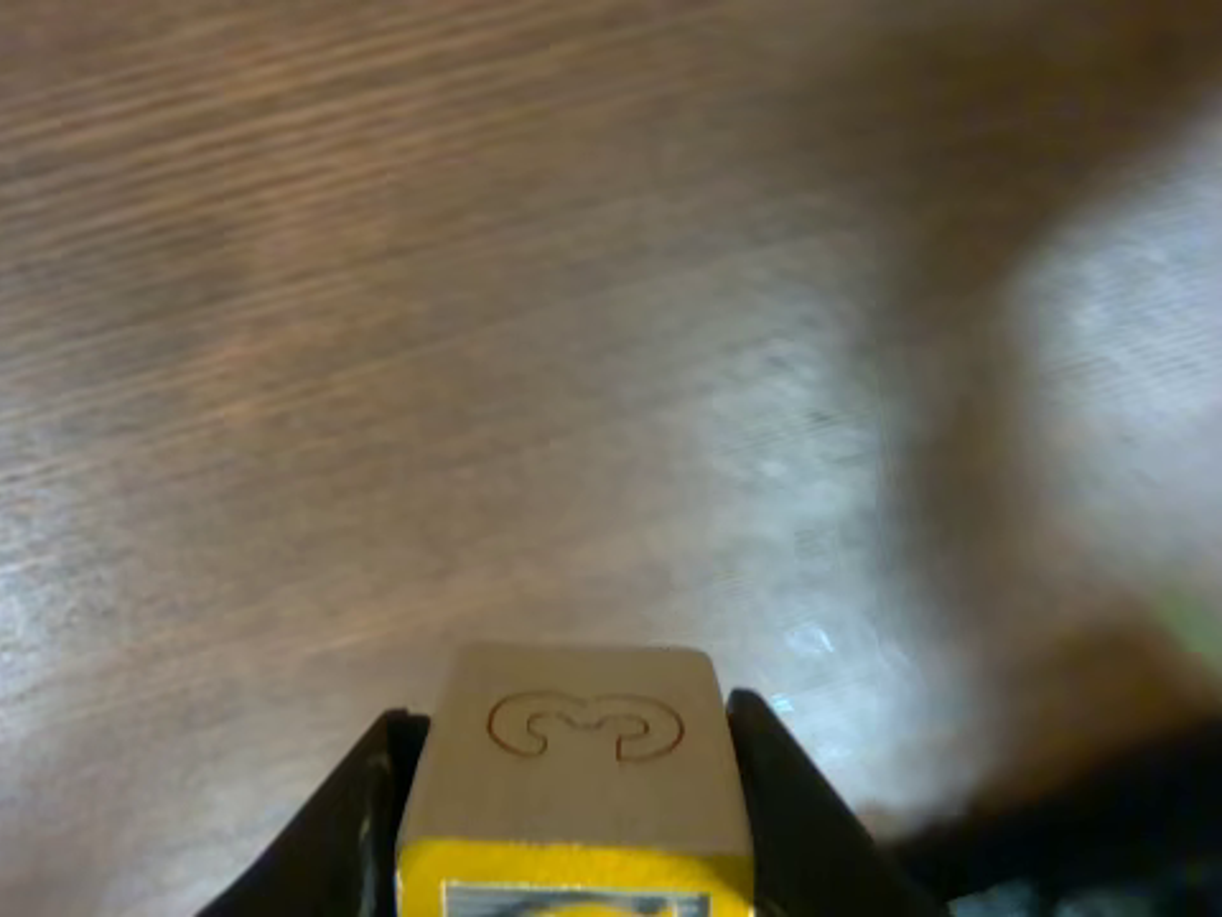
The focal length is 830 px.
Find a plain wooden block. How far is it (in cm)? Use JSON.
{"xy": [576, 803], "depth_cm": 6.8}
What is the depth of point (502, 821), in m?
0.07
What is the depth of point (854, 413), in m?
0.17
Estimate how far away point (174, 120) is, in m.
0.12
